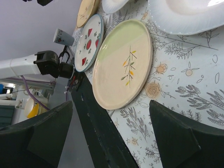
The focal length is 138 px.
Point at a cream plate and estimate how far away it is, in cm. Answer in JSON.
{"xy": [122, 66], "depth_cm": 30.4}
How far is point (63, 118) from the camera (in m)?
0.121
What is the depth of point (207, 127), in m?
0.077
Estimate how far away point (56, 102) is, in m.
0.749
